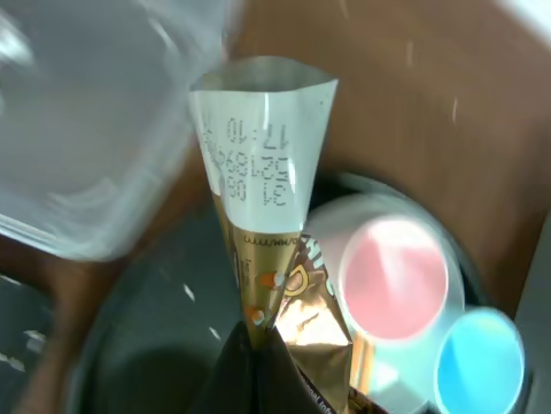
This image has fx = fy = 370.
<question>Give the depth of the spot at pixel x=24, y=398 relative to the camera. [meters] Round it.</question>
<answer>0.23m</answer>
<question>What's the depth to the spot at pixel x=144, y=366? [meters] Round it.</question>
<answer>0.26m</answer>
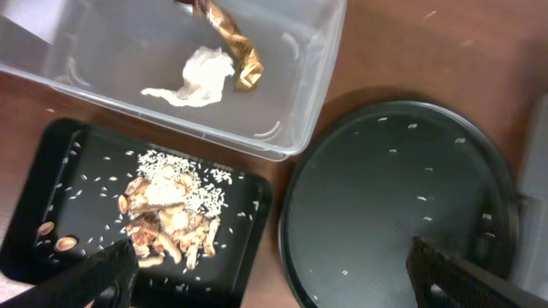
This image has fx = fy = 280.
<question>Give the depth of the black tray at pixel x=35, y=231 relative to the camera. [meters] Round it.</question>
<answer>0.33m</answer>
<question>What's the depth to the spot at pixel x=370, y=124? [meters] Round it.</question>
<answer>0.40m</answer>
